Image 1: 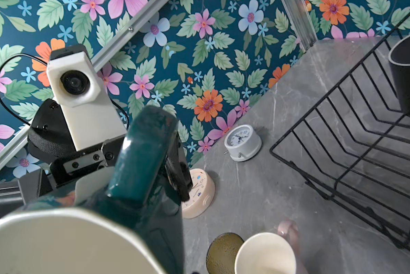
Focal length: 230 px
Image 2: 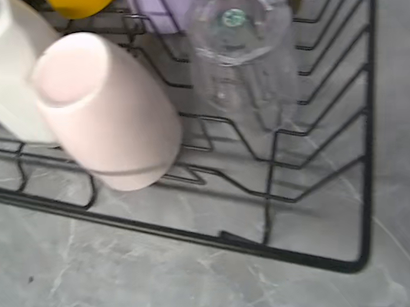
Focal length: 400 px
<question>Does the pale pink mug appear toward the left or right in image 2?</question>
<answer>left</answer>
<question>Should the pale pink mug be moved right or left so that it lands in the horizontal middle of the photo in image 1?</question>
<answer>left</answer>
